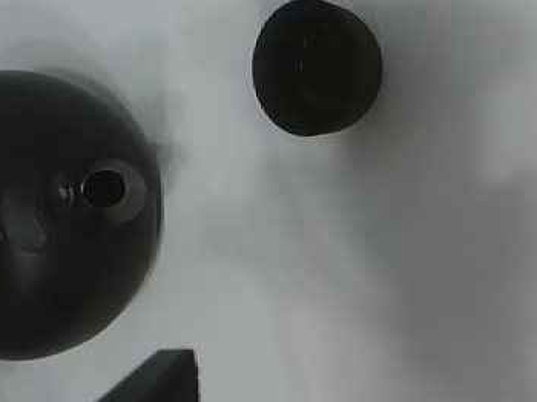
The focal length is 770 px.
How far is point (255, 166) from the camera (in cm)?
33.6
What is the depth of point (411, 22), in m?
0.294
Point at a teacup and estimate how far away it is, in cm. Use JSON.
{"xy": [318, 66], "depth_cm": 29.5}
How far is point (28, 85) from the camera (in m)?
0.322
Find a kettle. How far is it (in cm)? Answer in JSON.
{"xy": [26, 212], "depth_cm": 29.3}
